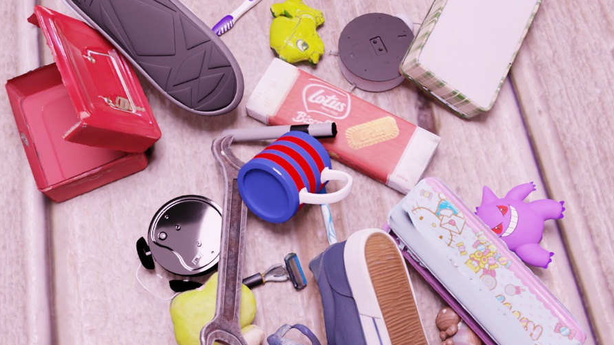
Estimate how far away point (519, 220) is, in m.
0.664
